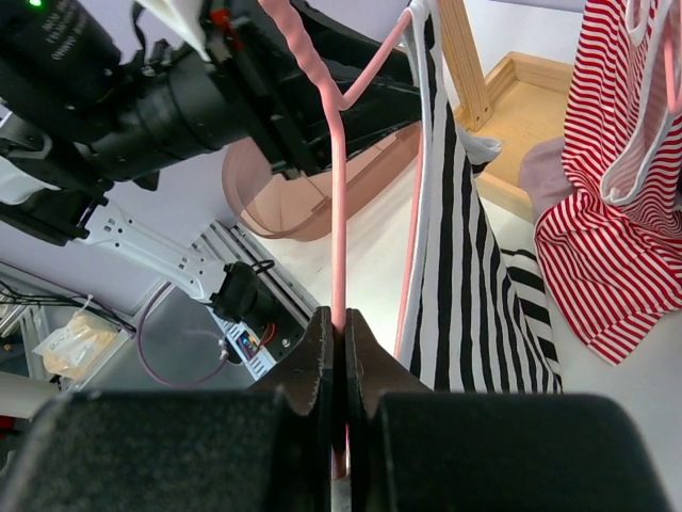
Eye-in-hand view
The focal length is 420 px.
How far does the point at (x=532, y=142) lie from the point of view of this shot (inches)? 26.0 inches
In this image, is the point at (x=41, y=136) over 15 inches away from the camera? Answer yes or no. no
Determine whether the point at (x=286, y=297) is positioned at a distance of less than 40 inches from the camera. Answer yes or no. yes
what's the real distance the point at (x=644, y=400) to the point at (x=619, y=56)
(Unit: inches) 14.4 inches
Could you figure out which of the point at (x=224, y=361) and the point at (x=63, y=47) is farther away? the point at (x=224, y=361)
How far is the point at (x=619, y=56) from me, looking through this camera (inches)? 16.5 inches
